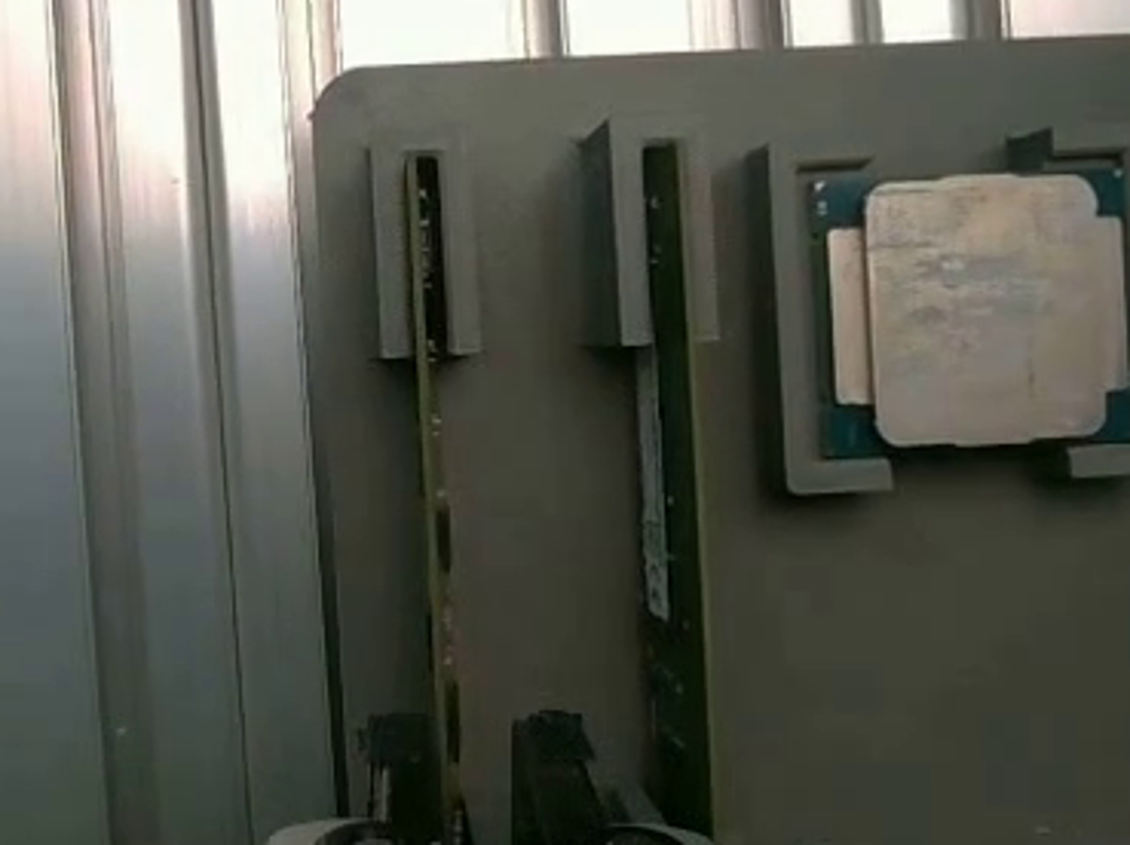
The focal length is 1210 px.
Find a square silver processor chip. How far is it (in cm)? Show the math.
Position in the image: (993, 267)
Endpoints: (991, 174), (1002, 440)
Span in pixels = sqrt((1002 - 991)**2 + (440 - 174)**2) = 266 px
True span ~ 4.3 cm
Distance = focal length * true span / span in pixels = 1210 * 4.3 / 266 = 19.6 cm
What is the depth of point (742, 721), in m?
0.205
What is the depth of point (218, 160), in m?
0.212
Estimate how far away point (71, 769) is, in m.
0.208
